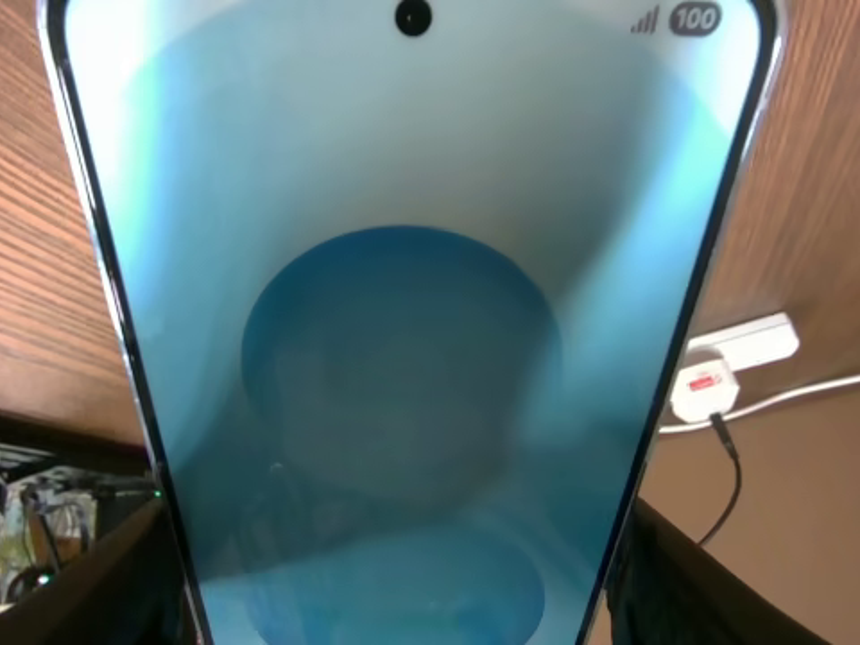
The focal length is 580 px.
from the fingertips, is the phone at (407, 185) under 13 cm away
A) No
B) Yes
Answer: B)
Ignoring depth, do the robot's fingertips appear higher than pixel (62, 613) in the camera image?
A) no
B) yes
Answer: B)
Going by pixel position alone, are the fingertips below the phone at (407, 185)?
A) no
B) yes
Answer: B)
